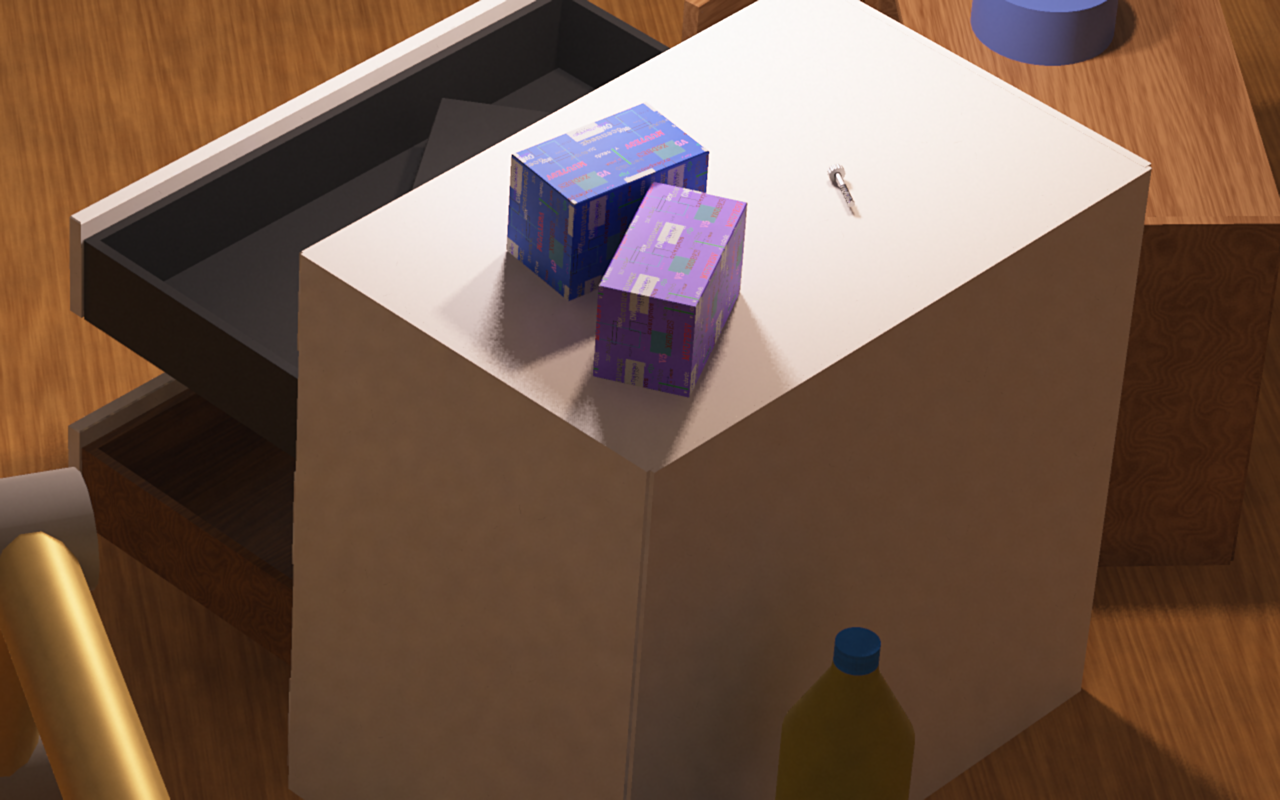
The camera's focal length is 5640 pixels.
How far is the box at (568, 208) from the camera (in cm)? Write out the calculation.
Actual size: about 13.6 cm
Edges: (514, 256), (669, 120)
Size in pixels = sqrt((669 - 514)^2 + (256 - 120)^2) = 206 px
Depth = focal length * actual size / size in pixels = 5640 * 13.6 / 206 = 372.3 cm
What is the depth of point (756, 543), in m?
3.664
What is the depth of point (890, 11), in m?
4.421
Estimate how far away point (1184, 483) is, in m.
4.181
